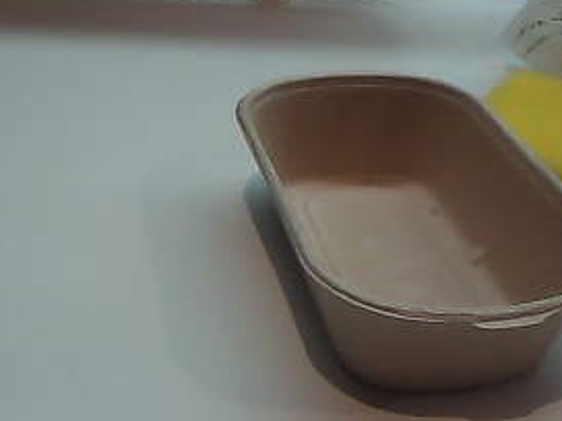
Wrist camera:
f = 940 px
Input: What is the depth value of the tray seen at (428, 236) (cm)? Just the number.
Output: 40.7
Input: depth from camera for the spot at pixel (248, 81)
(Unit: cm) Just the number.
Output: 54.6
Input: In this image, is the spot at pixel (356, 263) over 90cm away from the camera? Yes or no?
Output: No.
